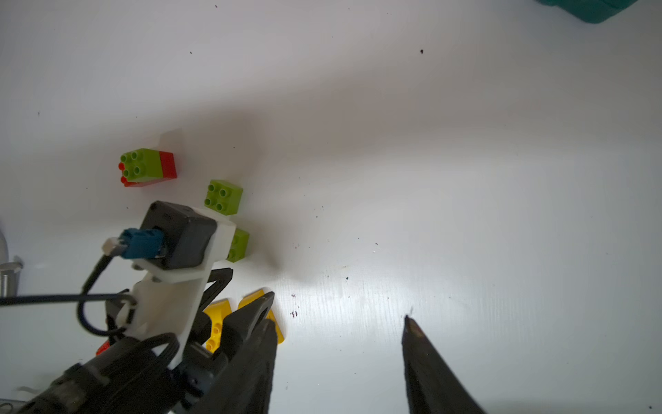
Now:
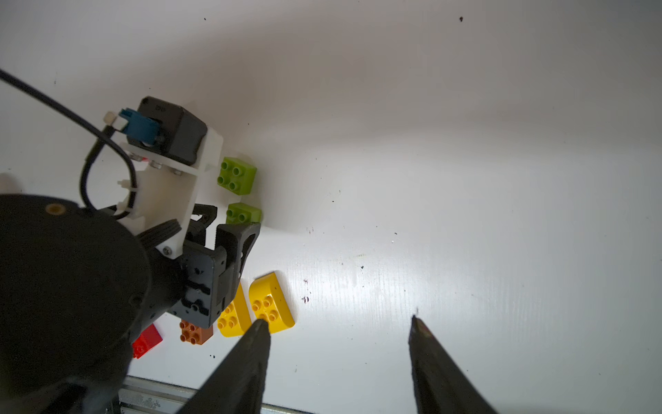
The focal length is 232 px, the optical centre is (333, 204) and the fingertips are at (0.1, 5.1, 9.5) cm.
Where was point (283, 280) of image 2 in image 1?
[271, 296]
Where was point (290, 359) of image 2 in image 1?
[281, 376]
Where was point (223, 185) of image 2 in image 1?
[211, 207]
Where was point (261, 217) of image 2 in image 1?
[248, 237]
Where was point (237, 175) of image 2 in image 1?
[224, 196]
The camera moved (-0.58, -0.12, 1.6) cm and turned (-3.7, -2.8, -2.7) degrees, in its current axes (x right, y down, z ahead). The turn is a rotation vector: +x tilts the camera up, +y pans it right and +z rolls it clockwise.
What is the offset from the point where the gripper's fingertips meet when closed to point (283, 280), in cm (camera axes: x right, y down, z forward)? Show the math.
In image 1: (271, 296)
Lens distortion: small
Without the rotation = (271, 296) rotated by (3.7, 2.8, 2.7) degrees = (280, 275)
Disparity in y = 275 − 280 = -5 px, too small to triangulate
Depth by eye ≈ 27.3 cm
Right of the camera ≈ -5.9 cm
Down from the camera ≈ 8.3 cm
Offset = (right, down, depth) − fingertips = (-5.9, 8.3, 27.3) − (0.1, 5.1, 9.5) = (-6.0, 3.2, 17.8) cm
Would the fingertips close on that exact spot? no
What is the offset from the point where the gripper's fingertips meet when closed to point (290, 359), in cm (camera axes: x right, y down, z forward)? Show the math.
In image 1: (281, 376)
Lens distortion: small
Without the rotation = (281, 376) rotated by (3.7, 2.8, 2.7) degrees = (288, 350)
Disparity in y = 350 − 359 = -9 px, too small to triangulate
Depth by eye ≈ 28.0 cm
Right of the camera ≈ -5.2 cm
Down from the camera ≈ 17.5 cm
Offset = (right, down, depth) − fingertips = (-5.2, 17.5, 28.0) − (0.1, 5.1, 9.5) = (-5.3, 12.4, 18.5) cm
Would the fingertips close on that exact spot? no
